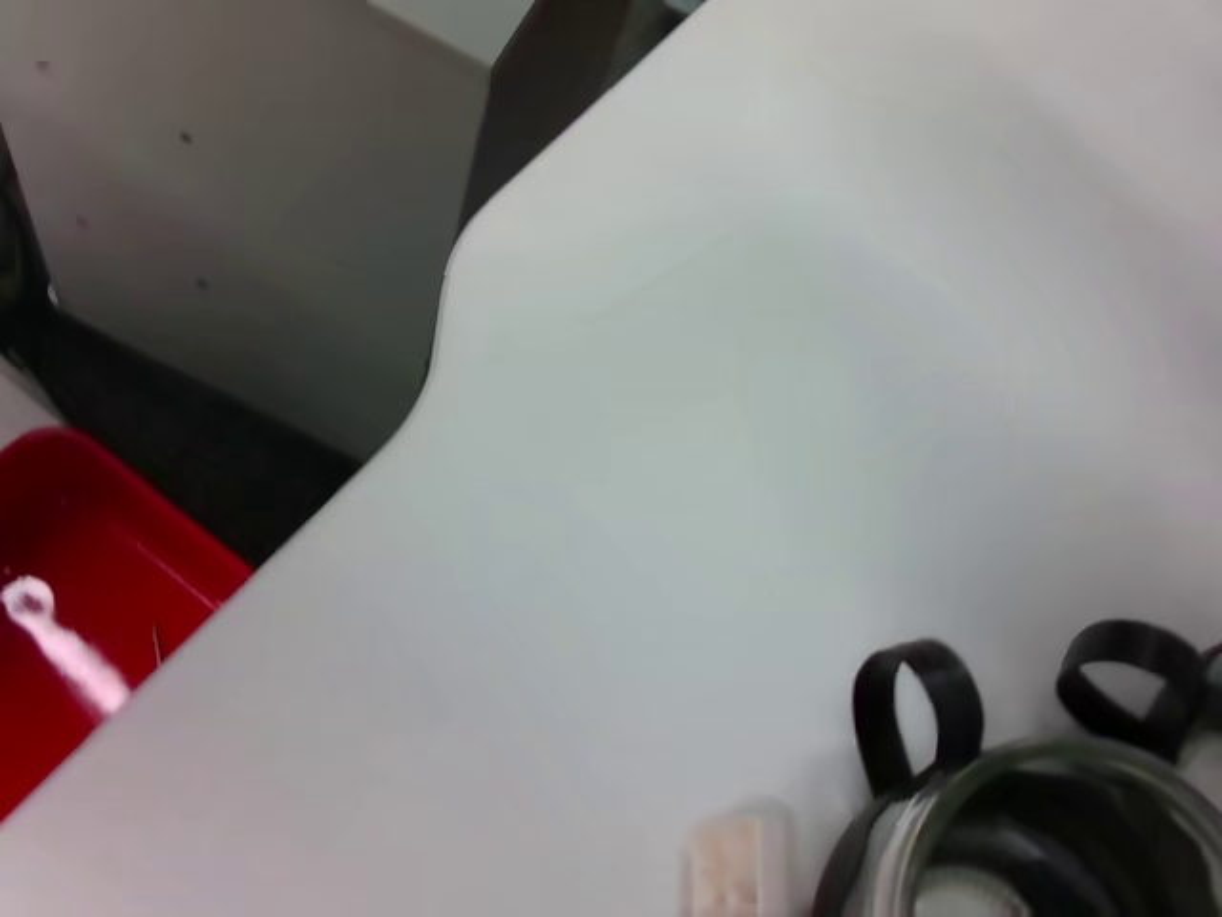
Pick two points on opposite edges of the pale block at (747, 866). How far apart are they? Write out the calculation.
Physical size: about 1.8 cm
Edge pixels: (688, 866), (785, 866)
Apparent size = 785 - 688 = 97 px
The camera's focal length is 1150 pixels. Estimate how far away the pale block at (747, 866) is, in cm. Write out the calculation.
Distance from the camera = focal length * physical size / apparent size = 1150 * 1.8 / 97 = 21.3 cm
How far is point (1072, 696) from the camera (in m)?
0.249
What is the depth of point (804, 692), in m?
0.238
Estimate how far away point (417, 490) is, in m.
0.238
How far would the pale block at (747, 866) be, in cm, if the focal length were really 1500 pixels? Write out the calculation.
Distance from the camera = focal length * physical size / apparent size = 1500 * 1.8 / 97 = 27.8 cm
